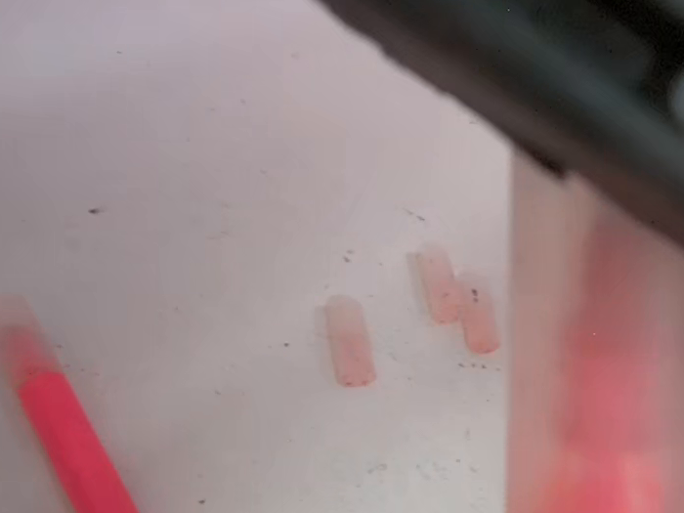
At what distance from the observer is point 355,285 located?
13.36 inches

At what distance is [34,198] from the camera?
34.8cm

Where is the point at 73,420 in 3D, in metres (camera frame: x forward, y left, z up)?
(0.282, 0.089, -0.057)

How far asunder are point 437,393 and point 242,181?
5.58 inches

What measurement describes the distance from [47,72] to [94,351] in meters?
0.150

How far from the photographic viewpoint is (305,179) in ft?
1.230

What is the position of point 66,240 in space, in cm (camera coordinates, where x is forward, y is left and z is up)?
(33.7, 10.7, 0.4)

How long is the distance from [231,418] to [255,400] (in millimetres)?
12

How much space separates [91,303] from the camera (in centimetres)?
32.1

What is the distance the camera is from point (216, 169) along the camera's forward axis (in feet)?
1.216

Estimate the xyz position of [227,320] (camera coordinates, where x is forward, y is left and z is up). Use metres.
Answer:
(0.322, 0.045, -0.027)

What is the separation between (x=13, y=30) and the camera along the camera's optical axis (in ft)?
1.333

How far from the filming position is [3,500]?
27.3 cm

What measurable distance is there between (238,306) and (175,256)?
0.036 m

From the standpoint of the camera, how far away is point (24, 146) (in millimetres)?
365

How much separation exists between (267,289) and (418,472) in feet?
0.350

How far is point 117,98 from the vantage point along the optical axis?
0.390m

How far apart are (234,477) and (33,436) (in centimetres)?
6.8
